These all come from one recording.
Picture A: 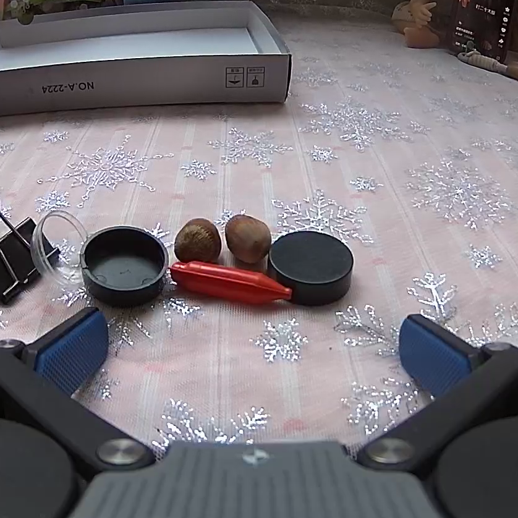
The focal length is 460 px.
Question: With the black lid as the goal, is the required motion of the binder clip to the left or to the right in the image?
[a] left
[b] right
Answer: [b]

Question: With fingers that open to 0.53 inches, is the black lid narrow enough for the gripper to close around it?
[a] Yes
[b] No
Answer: [b]

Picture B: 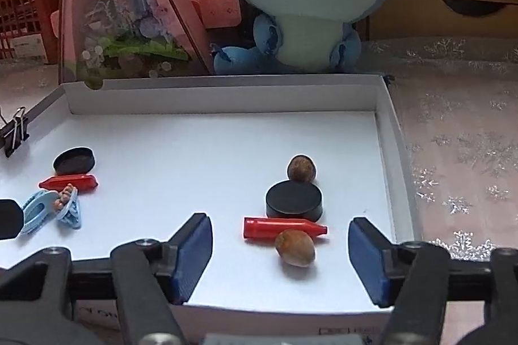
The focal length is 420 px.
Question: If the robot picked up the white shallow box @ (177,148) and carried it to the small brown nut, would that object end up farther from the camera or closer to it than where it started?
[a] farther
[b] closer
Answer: [b]

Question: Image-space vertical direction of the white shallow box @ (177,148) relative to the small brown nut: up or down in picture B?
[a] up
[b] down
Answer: [a]

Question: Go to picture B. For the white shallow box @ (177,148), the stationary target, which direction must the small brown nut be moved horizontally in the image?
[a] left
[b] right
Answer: [a]

